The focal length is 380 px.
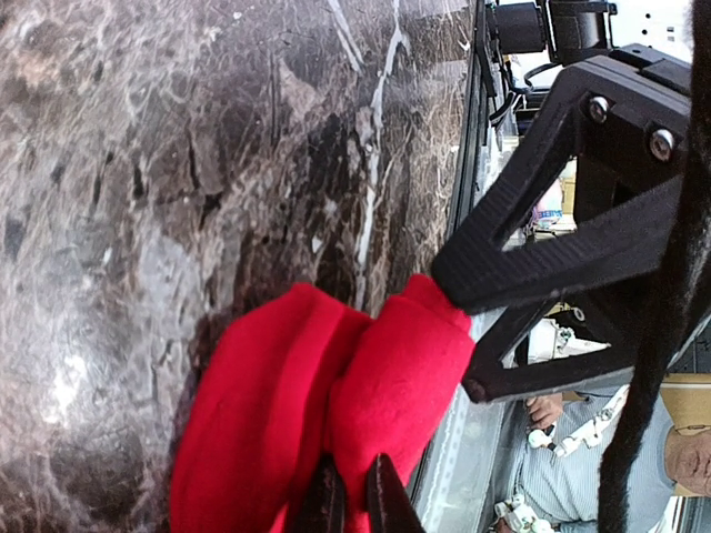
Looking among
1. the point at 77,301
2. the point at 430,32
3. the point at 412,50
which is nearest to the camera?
the point at 77,301

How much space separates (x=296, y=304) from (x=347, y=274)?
30 mm

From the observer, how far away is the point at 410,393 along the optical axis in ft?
0.279

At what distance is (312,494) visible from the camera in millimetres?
67

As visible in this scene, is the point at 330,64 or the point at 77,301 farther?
the point at 330,64

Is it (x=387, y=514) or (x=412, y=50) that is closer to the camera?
(x=387, y=514)

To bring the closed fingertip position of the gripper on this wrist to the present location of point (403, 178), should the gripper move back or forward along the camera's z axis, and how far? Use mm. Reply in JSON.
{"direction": "forward", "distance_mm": 52}

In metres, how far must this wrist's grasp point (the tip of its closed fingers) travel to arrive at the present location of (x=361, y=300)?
0.048

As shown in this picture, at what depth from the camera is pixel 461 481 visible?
0.284 m

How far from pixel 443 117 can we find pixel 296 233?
149mm

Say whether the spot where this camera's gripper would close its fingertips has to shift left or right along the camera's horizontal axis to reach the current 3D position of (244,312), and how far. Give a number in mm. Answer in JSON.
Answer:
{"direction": "left", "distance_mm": 21}

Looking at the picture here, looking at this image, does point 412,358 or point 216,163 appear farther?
point 412,358

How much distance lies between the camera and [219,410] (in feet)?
0.202

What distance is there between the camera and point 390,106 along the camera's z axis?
0.131 metres

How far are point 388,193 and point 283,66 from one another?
0.063 meters

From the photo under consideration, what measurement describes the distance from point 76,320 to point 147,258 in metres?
0.015

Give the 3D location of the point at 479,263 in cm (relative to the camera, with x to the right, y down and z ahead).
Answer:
(3.1, -0.1, 8.5)

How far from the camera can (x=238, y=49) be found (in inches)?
2.54

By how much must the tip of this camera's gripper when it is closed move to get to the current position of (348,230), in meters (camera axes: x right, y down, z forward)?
(-0.002, -0.062, 0.015)

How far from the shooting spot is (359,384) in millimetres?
82

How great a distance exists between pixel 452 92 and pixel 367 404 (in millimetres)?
205

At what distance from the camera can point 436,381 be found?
8.9 cm

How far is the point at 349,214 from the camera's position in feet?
0.346

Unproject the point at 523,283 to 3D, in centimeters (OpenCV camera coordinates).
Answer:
(3.8, 0.3, 7.6)

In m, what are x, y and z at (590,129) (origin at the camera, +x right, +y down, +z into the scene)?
(0.067, -0.038, 0.085)

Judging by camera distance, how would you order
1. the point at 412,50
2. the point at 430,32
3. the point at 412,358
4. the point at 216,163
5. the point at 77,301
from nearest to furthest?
1. the point at 77,301
2. the point at 216,163
3. the point at 412,358
4. the point at 412,50
5. the point at 430,32

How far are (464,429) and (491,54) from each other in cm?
35.4
